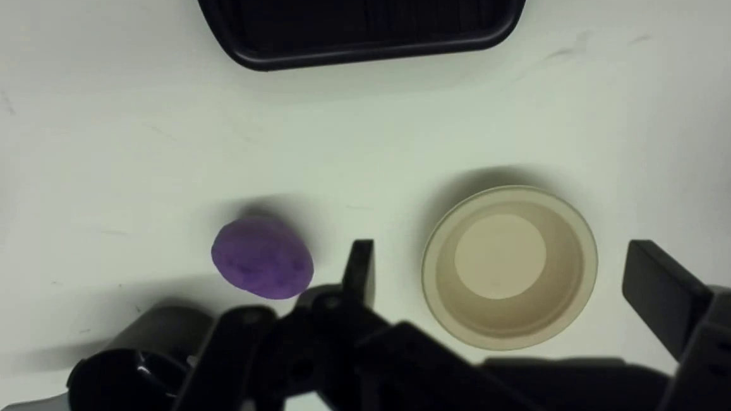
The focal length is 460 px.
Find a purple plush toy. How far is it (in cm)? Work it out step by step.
Position in the image: (263, 258)
Endpoints: (217, 234), (313, 274)
Size in pixels = sqrt((313 - 217)**2 + (274 - 234)**2) = 104 px
Physical size ~ 8.4 cm
Distance = focal length * physical size / size in pixels = 460 * 8.4 / 104 = 37.2 cm
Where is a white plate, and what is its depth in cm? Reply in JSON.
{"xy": [499, 255], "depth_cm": 44.7}
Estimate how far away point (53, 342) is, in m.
0.45
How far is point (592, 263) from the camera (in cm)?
41.7
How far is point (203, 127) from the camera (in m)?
0.40
